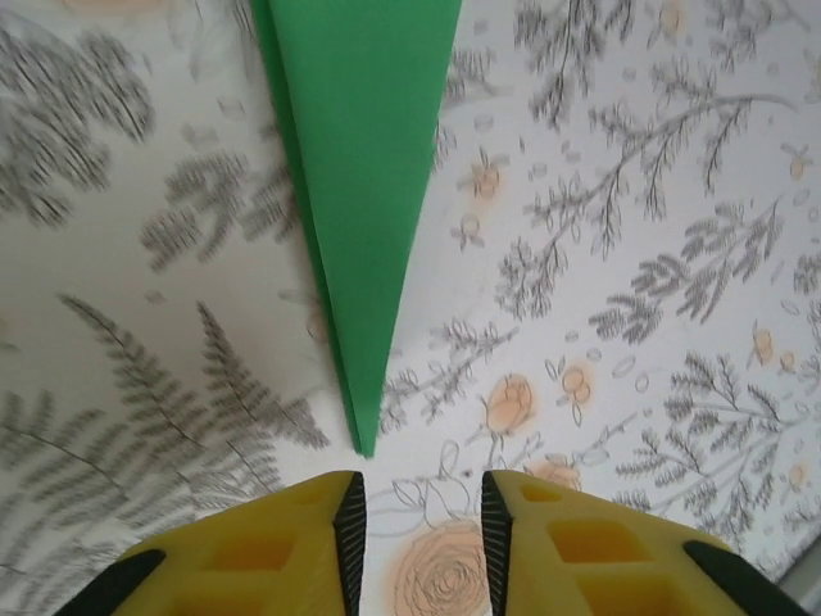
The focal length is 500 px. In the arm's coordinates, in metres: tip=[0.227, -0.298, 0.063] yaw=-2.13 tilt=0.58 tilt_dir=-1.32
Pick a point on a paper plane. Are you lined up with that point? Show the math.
Paper plane: pixel (361, 194)
Going straight down, the gripper lands at: (352, 428)
Error right in the image ≈ 0.003 m
Error up in the image ≈ 0.063 m
Image right, in the arm's axes = (cos(yaw), sin(yaw)) = (cos(-2.13), sin(-2.13)) = (-0.531, -0.848)
Image up, in the arm's axes = (-sin(yaw), cos(yaw)) = (0.848, -0.531)
Move = error right · image right + error up · image up = 0.003 · (-0.531, -0.848) + 0.063 · (0.848, -0.531) = (0.052, -0.036) m
New position = tip + move = (0.227, -0.298) + (0.052, -0.036) = (0.279, -0.334) m
Length of the move = √(0.052² + (-0.036)²) = 0.063 m
Lined up (within 0.02 m)? 0.063 ≥ 0.02, so no
